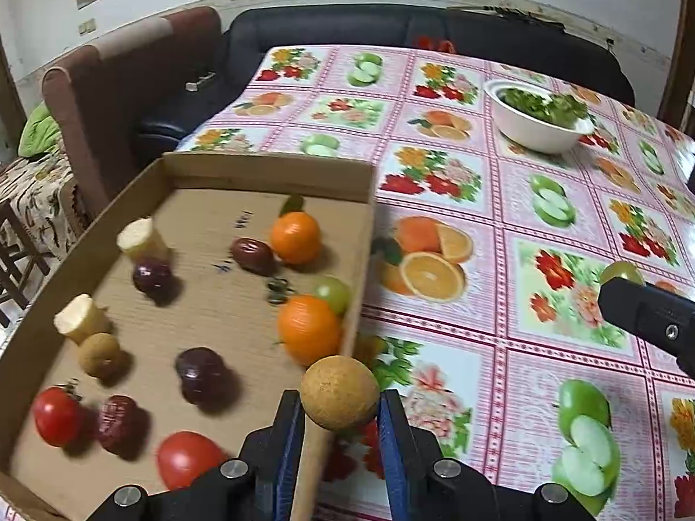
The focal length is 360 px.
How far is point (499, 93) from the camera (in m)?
0.364
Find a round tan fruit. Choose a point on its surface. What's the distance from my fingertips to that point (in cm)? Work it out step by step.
Where the fingertips would meet: at (339, 401), depth ≈ 13.1 cm
Round tan fruit: at (339, 389), depth ≈ 11.0 cm
Forward = object depth − fingertip depth = 11.0 − 13.1 = -2.1 cm
Right of the fingertips ≈ 0.0 cm
Down from the fingertips ≈ -0.9 cm
Total distance = √(forward² + right² + down²) = √((-2.1)² + 0.0² + (-0.9)²) = 2.3 cm
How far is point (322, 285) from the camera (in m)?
0.207
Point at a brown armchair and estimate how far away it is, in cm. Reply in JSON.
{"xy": [100, 88], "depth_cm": 86.7}
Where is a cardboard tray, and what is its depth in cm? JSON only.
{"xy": [203, 200], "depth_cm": 29.5}
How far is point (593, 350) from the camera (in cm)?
19.7
